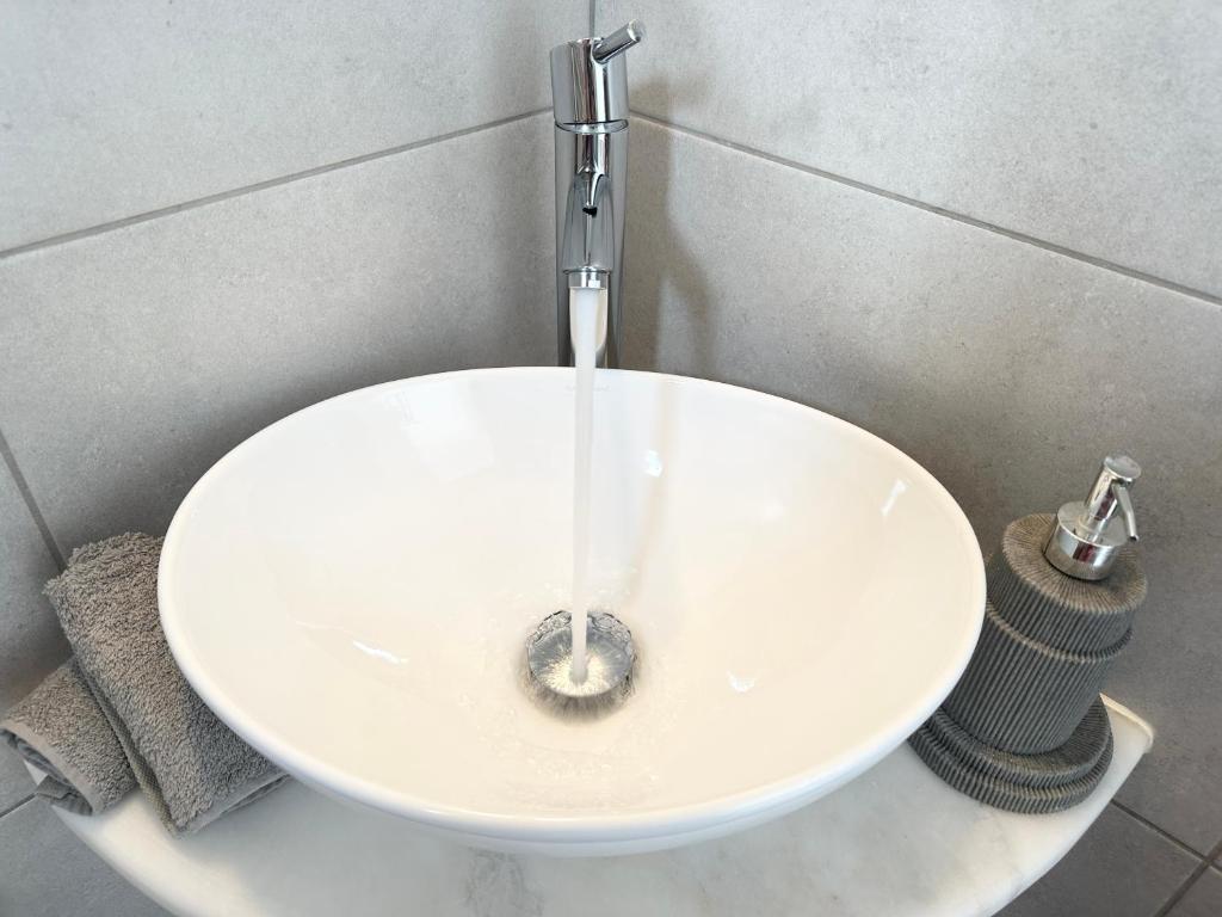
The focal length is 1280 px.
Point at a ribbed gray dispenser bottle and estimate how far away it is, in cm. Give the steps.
Location: (1045, 654)
Opposite edges: (991, 804), (1116, 456)
Apparent size = sqrt((1116 - 991)^2 + (804 - 456)^2) = 370 px
Real size ≈ 17.7 cm
Distance = focal length * real size / apparent size = 1280 * 17.7 / 370 = 61.2 cm
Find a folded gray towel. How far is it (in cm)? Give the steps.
Location: (152, 688)
Opposite edges: (79, 548), (217, 817)
Apparent size = sqrt((217 - 79)^2 + (817 - 548)^2) = 302 px
Real size ≈ 14.4 cm
Distance = focal length * real size / apparent size = 1280 * 14.4 / 302 = 61.0 cm
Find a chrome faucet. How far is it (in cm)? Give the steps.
Location: (591, 176)
Opposite edges: (596, 39), (598, 364)
Apparent size = sqrt((598 - 596)^2 + (364 - 39)^2) = 325 px
Real size ≈ 17.0 cm
Distance = focal length * real size / apparent size = 1280 * 17.0 / 325 = 67.0 cm
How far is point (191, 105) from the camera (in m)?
0.627
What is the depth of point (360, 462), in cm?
70.8
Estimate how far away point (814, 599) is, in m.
0.669
